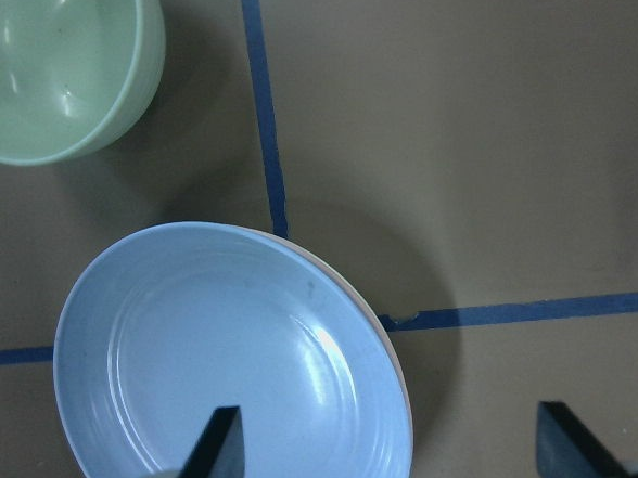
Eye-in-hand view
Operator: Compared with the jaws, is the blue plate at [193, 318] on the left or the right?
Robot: Left.
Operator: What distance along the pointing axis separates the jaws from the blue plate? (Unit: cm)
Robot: 12.9 cm.
